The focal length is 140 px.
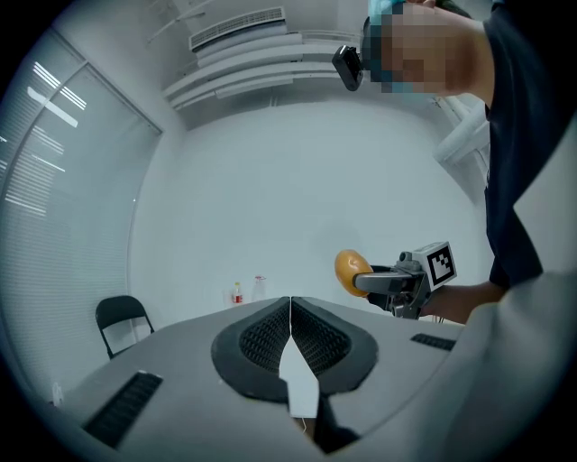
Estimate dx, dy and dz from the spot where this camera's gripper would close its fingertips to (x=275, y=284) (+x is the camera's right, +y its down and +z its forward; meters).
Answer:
(-0.100, 0.306, 0.756)

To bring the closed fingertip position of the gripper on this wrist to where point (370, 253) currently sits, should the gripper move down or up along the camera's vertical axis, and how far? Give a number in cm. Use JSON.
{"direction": "down", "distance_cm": 9.8}

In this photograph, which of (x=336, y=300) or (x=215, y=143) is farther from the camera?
(x=215, y=143)

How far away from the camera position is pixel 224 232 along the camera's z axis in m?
0.978

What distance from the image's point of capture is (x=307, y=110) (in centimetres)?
112.4

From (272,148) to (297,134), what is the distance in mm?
264

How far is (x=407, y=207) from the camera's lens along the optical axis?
0.847 m

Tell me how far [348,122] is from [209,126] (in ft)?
5.151

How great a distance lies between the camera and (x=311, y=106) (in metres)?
1.132

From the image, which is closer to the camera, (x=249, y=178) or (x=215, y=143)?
(x=249, y=178)

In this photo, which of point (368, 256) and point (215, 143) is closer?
point (368, 256)

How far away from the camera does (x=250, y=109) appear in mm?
1236

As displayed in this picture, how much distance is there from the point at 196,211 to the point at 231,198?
364mm

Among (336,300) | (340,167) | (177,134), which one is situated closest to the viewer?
(336,300)

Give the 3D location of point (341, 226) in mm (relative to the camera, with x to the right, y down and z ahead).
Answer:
(352, -32, 886)

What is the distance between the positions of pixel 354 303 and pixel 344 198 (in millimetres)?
721

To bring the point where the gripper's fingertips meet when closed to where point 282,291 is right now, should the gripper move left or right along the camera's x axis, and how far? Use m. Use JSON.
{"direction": "left", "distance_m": 0.051}

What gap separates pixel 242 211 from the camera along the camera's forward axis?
3.249 feet

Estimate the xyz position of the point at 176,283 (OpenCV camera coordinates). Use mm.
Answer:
(-994, 468, 951)

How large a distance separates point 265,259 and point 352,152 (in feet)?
3.553

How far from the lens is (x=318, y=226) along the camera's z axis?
2.967ft

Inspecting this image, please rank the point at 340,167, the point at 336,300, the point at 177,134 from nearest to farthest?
the point at 336,300 < the point at 340,167 < the point at 177,134

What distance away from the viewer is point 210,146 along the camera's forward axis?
46.84 inches

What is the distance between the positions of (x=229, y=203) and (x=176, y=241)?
63.1cm

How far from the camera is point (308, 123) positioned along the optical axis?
1085 mm

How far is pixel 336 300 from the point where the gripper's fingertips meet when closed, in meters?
0.855

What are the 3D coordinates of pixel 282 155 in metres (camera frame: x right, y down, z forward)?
(-0.054, -0.623, 1.043)
